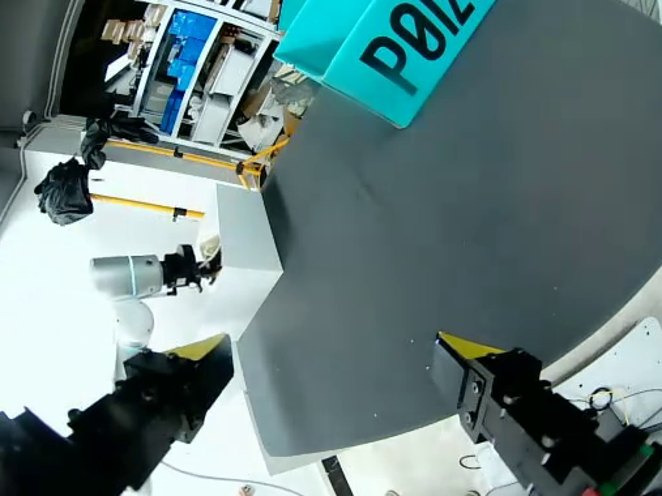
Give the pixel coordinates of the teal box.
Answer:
(423, 11)

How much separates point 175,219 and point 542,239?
5.644ft

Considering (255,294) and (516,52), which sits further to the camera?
(255,294)

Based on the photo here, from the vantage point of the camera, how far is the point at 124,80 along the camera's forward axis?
1700mm

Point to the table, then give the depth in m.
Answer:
(502, 193), 0.251 m

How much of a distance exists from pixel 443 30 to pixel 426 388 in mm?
469

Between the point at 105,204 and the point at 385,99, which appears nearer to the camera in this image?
the point at 385,99

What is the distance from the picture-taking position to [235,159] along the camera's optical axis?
96.66 inches

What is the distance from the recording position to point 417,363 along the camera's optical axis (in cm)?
31.2

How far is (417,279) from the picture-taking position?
33.0 centimetres

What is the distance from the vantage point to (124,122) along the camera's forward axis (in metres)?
1.502

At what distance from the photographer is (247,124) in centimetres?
234.1

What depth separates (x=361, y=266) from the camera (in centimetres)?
41.4

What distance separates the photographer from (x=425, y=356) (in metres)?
0.305

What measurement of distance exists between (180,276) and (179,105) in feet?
6.557

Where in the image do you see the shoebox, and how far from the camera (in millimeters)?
(247, 247), 588 millimeters

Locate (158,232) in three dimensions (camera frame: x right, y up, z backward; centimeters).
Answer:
(-127.4, 10.5, -173.7)

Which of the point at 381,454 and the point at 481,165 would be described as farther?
the point at 381,454

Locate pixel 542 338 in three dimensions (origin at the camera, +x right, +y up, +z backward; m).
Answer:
(0.206, -0.090, -0.197)

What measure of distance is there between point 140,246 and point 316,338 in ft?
5.694
